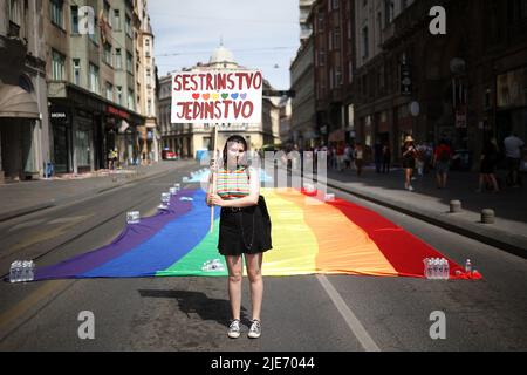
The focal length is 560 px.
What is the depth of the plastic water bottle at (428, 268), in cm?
703.9
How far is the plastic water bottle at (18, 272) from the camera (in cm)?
707.4
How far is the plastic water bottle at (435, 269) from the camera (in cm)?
700.8
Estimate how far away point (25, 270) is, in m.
7.086
